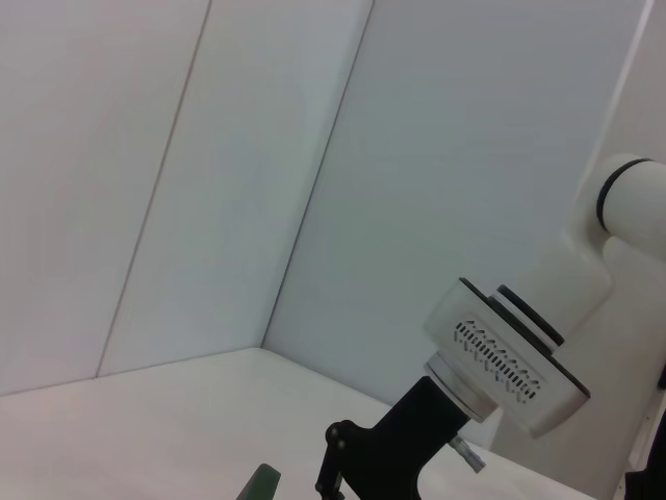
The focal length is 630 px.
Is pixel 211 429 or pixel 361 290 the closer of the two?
pixel 211 429

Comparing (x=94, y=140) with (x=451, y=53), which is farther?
(x=451, y=53)

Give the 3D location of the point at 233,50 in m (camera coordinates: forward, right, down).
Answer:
(0.726, -0.105, -0.231)

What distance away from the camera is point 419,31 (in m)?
0.98

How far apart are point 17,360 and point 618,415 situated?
5.646ft

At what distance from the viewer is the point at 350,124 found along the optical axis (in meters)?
1.02

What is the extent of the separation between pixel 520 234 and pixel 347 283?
0.28 meters

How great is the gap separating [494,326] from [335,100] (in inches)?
25.23

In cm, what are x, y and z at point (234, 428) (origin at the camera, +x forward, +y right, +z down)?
(70.4, -10.1, 19.5)

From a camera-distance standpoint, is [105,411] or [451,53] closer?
[105,411]

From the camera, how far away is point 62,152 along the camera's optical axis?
55.4cm

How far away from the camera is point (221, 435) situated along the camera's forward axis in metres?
0.67

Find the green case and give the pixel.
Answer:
(259,485)

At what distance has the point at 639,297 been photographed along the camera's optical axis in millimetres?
1840

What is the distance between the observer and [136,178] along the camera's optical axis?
2.131 feet

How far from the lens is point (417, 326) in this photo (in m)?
0.98

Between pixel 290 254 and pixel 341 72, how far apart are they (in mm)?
304

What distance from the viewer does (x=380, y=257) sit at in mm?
1002
